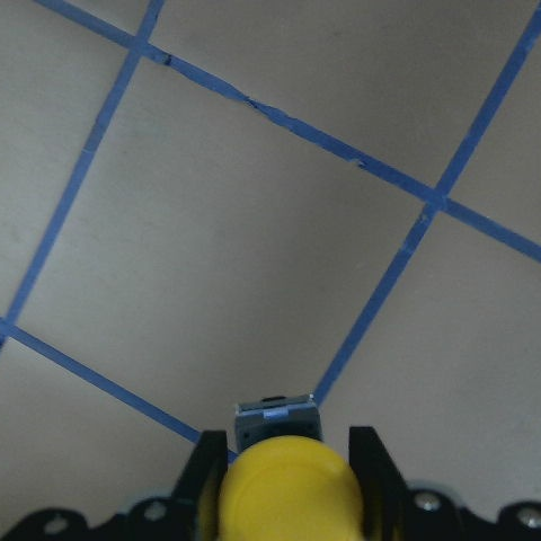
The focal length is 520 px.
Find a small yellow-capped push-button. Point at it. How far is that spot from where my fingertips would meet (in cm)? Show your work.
Where the fingertips would meet: pixel (284, 460), depth ≈ 16.0 cm
Small yellow-capped push-button: pixel (290, 489), depth ≈ 13.6 cm
Ahead = object depth - fingertip depth = 13.6 - 16.0 = -2.4 cm
Right of the fingertips ≈ 0.0 cm
Down from the fingertips ≈ -0.1 cm
Total distance = √(ahead² + right² + down²) = √((-2.4)² + 0.0² + (-0.1)²) = 2.4 cm
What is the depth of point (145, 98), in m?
0.382
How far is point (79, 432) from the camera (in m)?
0.426
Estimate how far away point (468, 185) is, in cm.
35.7
